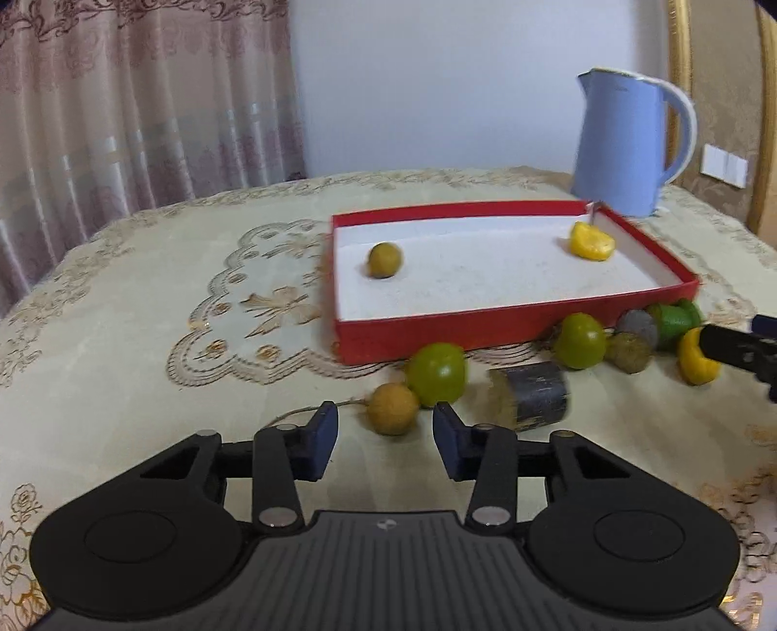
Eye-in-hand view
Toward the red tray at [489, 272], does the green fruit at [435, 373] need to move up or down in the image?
up
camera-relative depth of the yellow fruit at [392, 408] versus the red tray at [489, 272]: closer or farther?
closer
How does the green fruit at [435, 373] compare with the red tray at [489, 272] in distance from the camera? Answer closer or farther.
closer
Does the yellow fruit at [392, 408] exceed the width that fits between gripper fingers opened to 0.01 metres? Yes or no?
yes
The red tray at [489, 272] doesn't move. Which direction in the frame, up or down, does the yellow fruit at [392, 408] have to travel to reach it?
up
